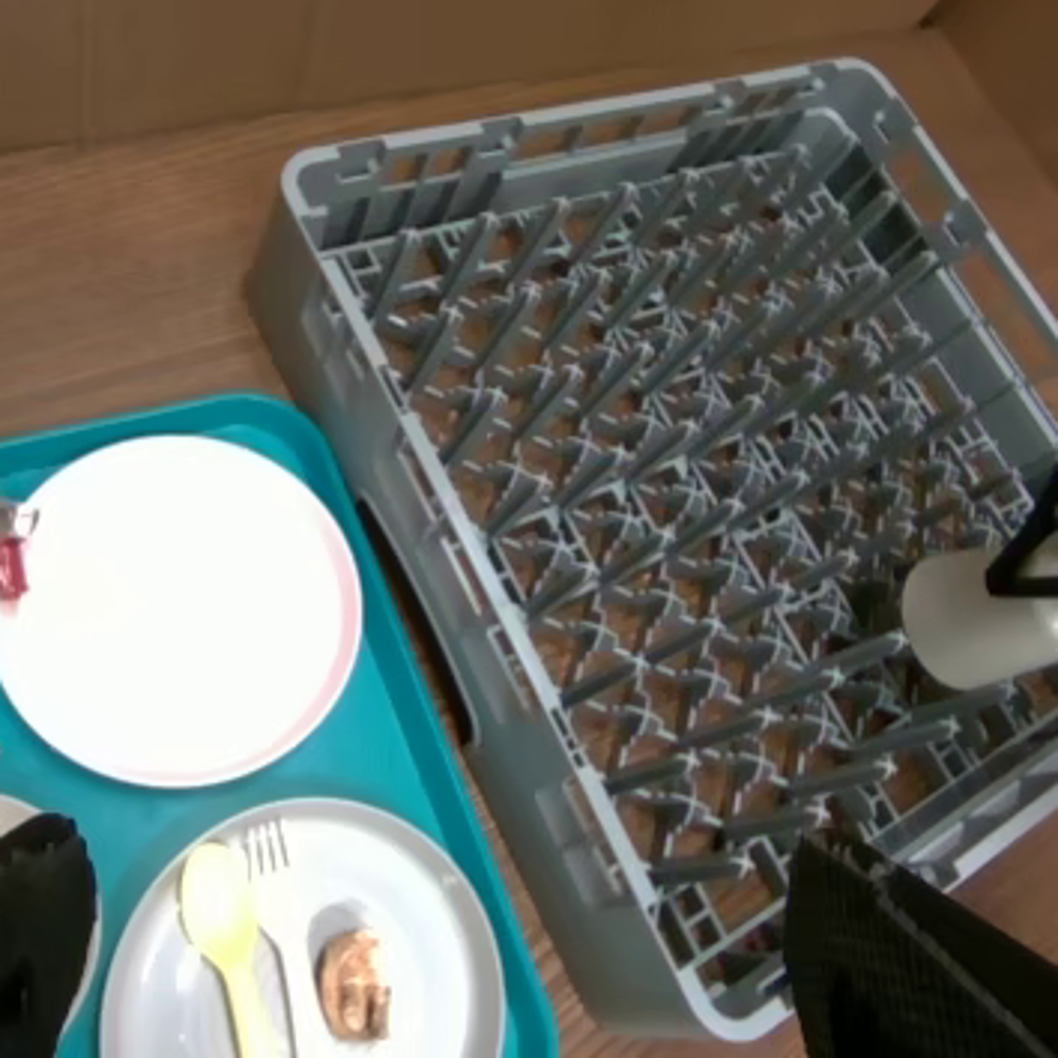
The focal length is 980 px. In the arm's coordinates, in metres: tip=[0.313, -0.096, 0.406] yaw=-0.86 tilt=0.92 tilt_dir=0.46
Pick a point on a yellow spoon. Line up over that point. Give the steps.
Yellow spoon: pixel (216, 892)
Going straight down, the gripper lands at: (168, 938)
Error right in the picture ≈ 0.019 m
Error up in the picture ≈ 0.021 m
Picture right, in the arm's axes = (cos(yaw), sin(yaw)) = (cos(-0.86), sin(-0.86)) = (0.652, -0.758)
Picture up, in the arm's axes = (-sin(yaw), cos(yaw)) = (0.758, 0.652)
Move = error right × picture right + error up × picture up = 0.019 × (0.652, -0.758) + 0.021 × (0.758, 0.652) = (0.028, -0.001) m
Target = tip + move = (0.313, -0.096) + (0.028, -0.001) = (0.341, -0.097) m
Distance to move = √(0.028² + (-0.001)²) = 0.028 m
Lined up before moving (within 0.02 m)? 0.028 ≥ 0.02, so no
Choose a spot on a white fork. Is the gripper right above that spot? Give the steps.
White fork: pixel (270, 853)
Going straight down, the gripper lands at: (168, 938)
Error right in the picture ≈ 0.044 m
Error up in the picture ≈ 0.040 m
Picture right, in the arm's axes = (cos(yaw), sin(yaw)) = (cos(-0.86), sin(-0.86)) = (0.652, -0.758)
Picture up, in the arm's axes = (-sin(yaw), cos(yaw)) = (0.758, 0.652)
Move = error right × picture right + error up × picture up = 0.044 × (0.652, -0.758) + 0.040 × (0.758, 0.652) = (0.059, -0.007) m
Target = tip + move = (0.313, -0.096) + (0.059, -0.007) = (0.372, -0.103) m
Distance to move = √(0.059² + (-0.007)²) = 0.059 m
Lined up (within 0.02 m)? 0.059 ≥ 0.02, so no
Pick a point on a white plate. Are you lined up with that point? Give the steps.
White plate: pixel (177, 638)
Going straight down, the gripper lands at: (168, 938)
Error right in the picture ≈ -0.012 m
Error up in the picture ≈ 0.144 m
Picture right, in the arm's axes = (cos(yaw), sin(yaw)) = (cos(-0.86), sin(-0.86)) = (0.652, -0.758)
Picture up, in the arm's axes = (-sin(yaw), cos(yaw)) = (0.758, 0.652)
Move = error right × picture right + error up × picture up = -0.012 × (0.652, -0.758) + 0.144 × (0.758, 0.652) = (0.101, 0.103) m
Target = tip + move = (0.313, -0.096) + (0.101, 0.103) = (0.414, 0.007) m
Distance to move = √(0.101² + 0.103²) = 0.144 m
Lined up (within 0.02 m)? 0.144 ≥ 0.02, so no
